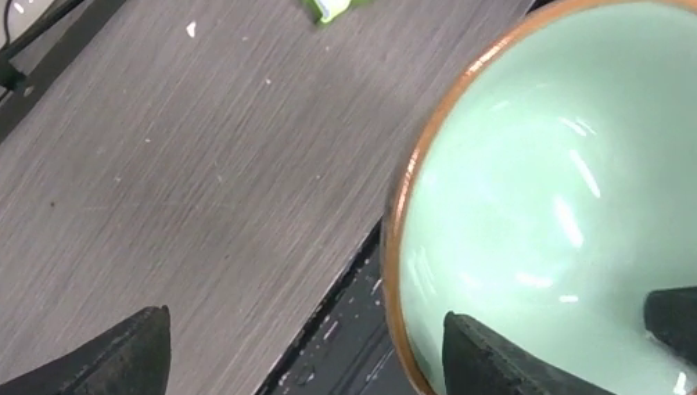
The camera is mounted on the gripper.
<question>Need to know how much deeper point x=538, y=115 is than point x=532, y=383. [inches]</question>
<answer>3.1 in</answer>
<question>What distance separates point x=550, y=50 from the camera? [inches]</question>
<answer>5.9 in</answer>
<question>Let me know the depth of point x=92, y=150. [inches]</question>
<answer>16.2 in</answer>
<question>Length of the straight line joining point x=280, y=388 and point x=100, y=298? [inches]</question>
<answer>6.0 in</answer>
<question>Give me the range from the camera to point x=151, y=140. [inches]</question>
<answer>16.5 in</answer>
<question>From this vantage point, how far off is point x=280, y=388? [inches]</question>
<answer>18.0 in</answer>
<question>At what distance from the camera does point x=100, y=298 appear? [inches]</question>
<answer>16.6 in</answer>
